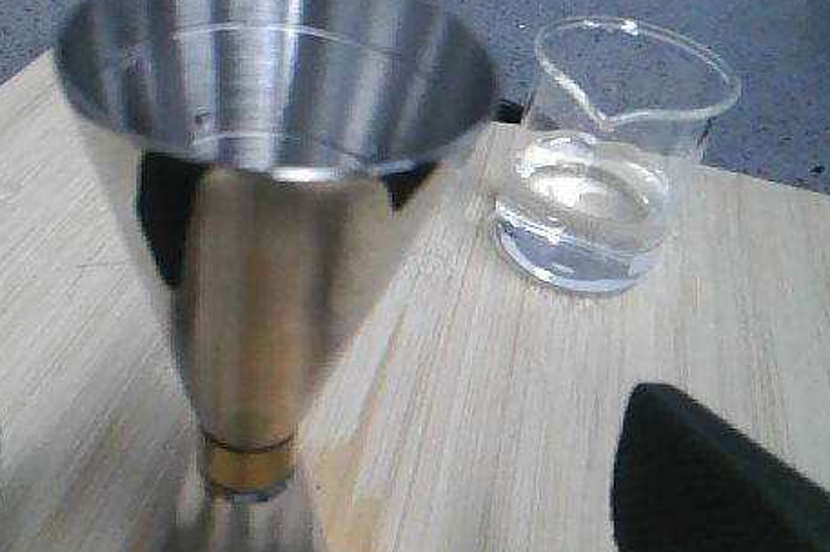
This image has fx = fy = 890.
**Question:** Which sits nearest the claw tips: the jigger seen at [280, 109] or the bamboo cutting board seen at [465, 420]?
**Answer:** the jigger

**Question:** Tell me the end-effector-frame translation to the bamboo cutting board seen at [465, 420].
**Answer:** right by 3.6 cm / down by 5.1 cm / forward by 7.5 cm

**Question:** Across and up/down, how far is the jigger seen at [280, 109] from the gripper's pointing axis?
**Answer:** left by 0.4 cm / up by 3.9 cm

